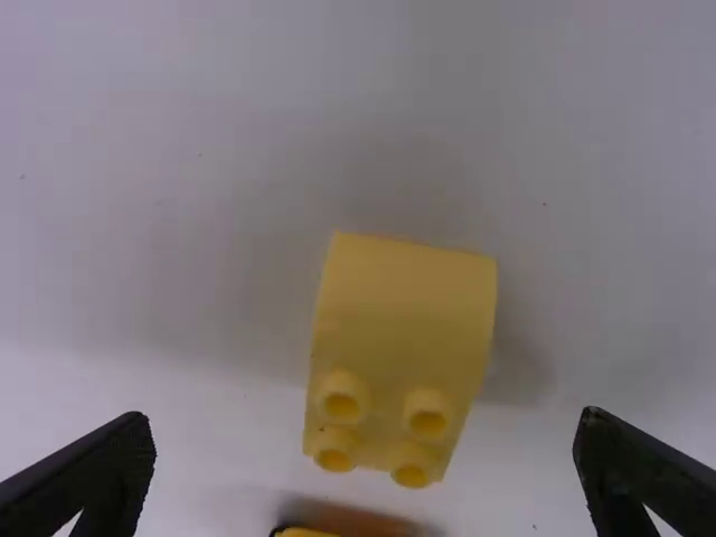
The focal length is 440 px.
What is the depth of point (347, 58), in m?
0.071
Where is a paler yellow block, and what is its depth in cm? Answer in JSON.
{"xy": [406, 310], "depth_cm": 7.7}
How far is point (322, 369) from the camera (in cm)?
8.2
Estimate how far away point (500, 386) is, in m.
0.102
